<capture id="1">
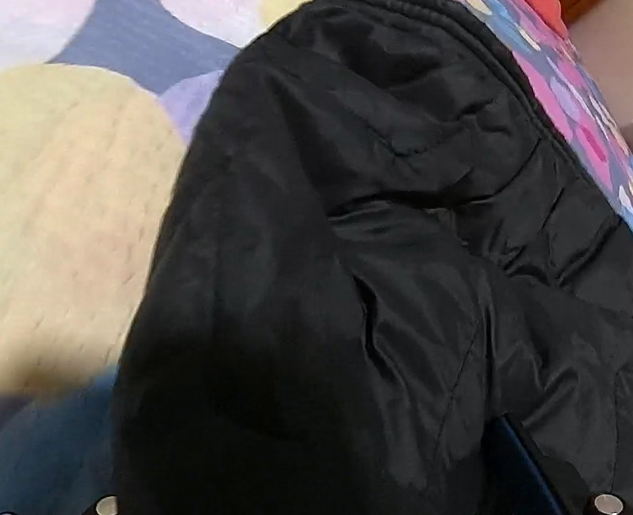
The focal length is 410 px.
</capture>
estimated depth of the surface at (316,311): 9 cm
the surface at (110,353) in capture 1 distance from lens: 9 cm
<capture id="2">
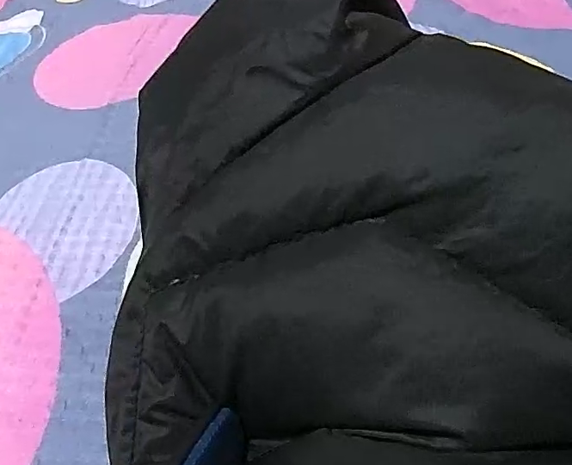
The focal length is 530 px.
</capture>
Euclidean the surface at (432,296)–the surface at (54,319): 15 cm
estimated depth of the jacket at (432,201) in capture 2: 11 cm
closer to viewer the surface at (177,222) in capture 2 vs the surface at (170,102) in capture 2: the surface at (177,222) in capture 2
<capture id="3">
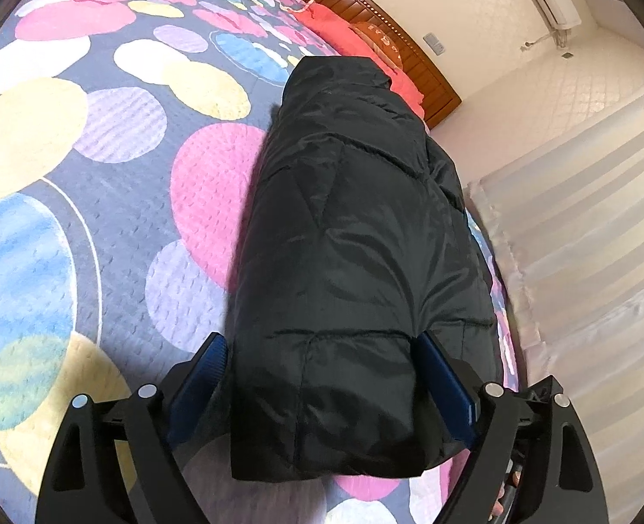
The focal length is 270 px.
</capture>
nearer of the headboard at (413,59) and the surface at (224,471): the surface at (224,471)
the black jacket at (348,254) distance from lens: 10 cm
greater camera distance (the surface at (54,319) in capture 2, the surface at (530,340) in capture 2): the surface at (54,319) in capture 2
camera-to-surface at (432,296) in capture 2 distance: 10 cm
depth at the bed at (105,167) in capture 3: 10 cm
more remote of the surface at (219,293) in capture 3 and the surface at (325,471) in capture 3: the surface at (219,293) in capture 3
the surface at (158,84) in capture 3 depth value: 15 cm
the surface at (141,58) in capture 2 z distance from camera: 33 cm
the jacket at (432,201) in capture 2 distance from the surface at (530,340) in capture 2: 3 cm
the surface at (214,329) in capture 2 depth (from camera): 11 cm
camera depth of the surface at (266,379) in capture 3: 8 cm
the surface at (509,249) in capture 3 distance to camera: 83 cm
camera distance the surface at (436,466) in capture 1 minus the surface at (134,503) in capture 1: 3 cm
